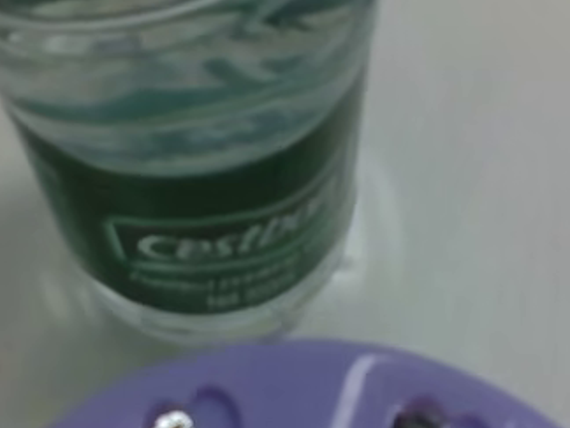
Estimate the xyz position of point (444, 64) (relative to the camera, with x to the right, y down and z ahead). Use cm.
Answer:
(3.8, -3.6, 26.0)

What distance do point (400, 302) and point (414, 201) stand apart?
0.025 meters

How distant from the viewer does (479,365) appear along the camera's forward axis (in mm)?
222

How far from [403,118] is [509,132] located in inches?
0.96

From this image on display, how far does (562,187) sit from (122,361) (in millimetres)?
105

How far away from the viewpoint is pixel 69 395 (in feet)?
0.724

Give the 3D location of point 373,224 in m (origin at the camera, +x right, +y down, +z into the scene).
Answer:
(0.020, 0.002, 0.239)

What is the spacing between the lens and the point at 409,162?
9.72 inches

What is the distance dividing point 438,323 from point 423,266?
1.4 cm

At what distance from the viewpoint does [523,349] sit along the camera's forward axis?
0.736 feet

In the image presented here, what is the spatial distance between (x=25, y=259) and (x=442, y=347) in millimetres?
93

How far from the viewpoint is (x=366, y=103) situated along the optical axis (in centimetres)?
25.5

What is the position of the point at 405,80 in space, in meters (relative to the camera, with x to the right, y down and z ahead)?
(0.029, -0.032, 0.258)

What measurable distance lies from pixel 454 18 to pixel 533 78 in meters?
0.025

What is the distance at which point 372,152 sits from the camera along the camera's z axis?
0.248 meters

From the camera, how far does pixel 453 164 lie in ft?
0.810

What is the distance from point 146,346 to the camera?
0.738 feet

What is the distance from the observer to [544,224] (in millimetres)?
240
